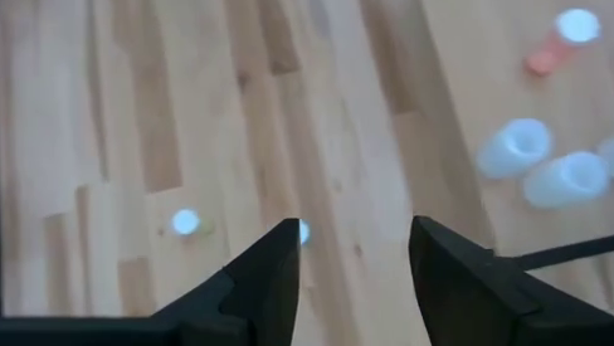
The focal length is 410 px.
Q: What's the z-distance of point 61,78 from the camera?
[a] 54.8 centimetres
[b] 116.9 centimetres
[c] 249.3 centimetres
[d] 531.7 centimetres
A: [a]
Q: What is the distance between point 61,78 and point 316,164, measured point to point?
[a] 36.3 centimetres
[b] 18.1 centimetres
A: [a]
Q: Say which is more distant from the camera: point 317,144 or point 279,318.
[a] point 279,318
[b] point 317,144
A: [b]
Q: what's the real distance point 188,199 to point 120,210
[a] 17.3 centimetres
[b] 8.5 centimetres
[c] 71.5 centimetres
[d] 35.2 centimetres
A: [b]
Q: Is point 120,210 at less than 34 centimetres from the camera?
[a] No
[b] Yes
A: [a]
Q: Tell me the distance from the viewpoint to point 188,199.
[a] 49.9 centimetres
[b] 104.6 centimetres
[c] 219.2 centimetres
[d] 23.8 centimetres
A: [a]
Q: Say the depth of point 316,164.
[a] 49.5 centimetres
[b] 23.2 centimetres
A: [a]
Q: Estimate how far from the lens point 147,78 is.
[a] 11.7 centimetres
[b] 53.7 centimetres
[c] 32.3 centimetres
[d] 19.4 centimetres
A: [b]
